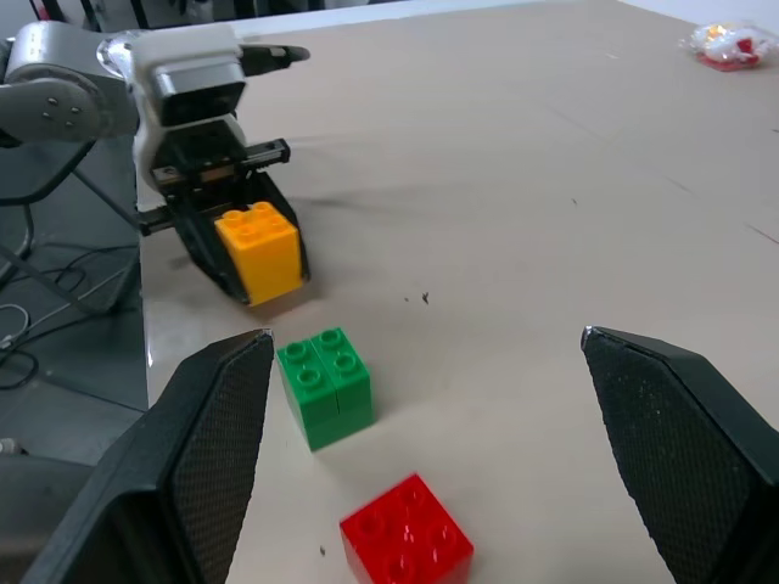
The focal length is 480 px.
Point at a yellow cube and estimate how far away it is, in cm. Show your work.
Pixel: (258, 236)
Edge pixels: (249, 211), (285, 292)
Size in pixels = sqrt((285 - 249)**2 + (292 - 211)**2) = 89 px
Actual size ~ 4.5 cm
Distance from the camera = focal length * actual size / size in pixels = 480 * 4.5 / 89 = 24.3 cm
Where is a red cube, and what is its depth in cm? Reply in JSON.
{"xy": [402, 540], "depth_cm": 14.5}
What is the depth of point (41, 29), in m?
0.272
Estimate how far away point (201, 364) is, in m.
0.076
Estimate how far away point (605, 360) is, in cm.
9.4
